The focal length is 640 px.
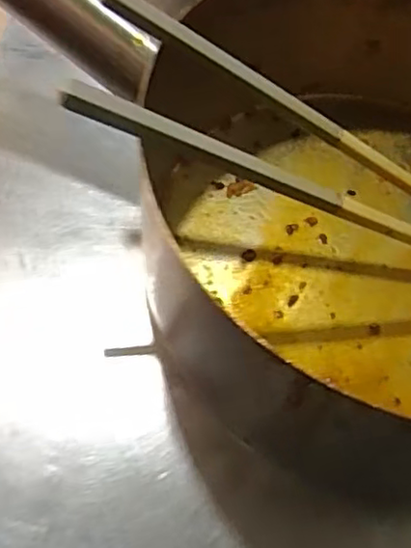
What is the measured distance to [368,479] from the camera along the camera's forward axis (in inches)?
9.60

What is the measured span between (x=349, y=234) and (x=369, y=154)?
0.057 meters

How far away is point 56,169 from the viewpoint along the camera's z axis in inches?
11.84

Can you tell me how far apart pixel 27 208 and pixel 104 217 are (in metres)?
0.035

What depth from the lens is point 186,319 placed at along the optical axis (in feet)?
0.841

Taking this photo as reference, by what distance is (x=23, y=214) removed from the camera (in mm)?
285

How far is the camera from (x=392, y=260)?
0.284 m

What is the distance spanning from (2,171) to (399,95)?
0.203 metres

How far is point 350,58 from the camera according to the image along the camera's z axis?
0.306m

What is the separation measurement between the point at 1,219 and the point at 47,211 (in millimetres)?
20

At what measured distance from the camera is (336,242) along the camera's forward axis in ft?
0.939

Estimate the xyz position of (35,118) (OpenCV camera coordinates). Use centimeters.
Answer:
(-8.6, -7.9, 31.5)

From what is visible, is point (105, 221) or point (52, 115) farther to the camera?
point (52, 115)

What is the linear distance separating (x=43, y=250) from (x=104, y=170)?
0.165 feet

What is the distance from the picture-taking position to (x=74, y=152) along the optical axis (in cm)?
30.5

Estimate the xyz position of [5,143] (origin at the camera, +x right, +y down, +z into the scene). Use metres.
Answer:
(-0.097, -0.064, 0.306)

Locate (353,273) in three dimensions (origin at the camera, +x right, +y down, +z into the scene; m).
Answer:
(0.065, -0.001, 0.280)

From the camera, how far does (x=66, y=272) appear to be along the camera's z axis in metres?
0.275

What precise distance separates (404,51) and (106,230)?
6.65 inches
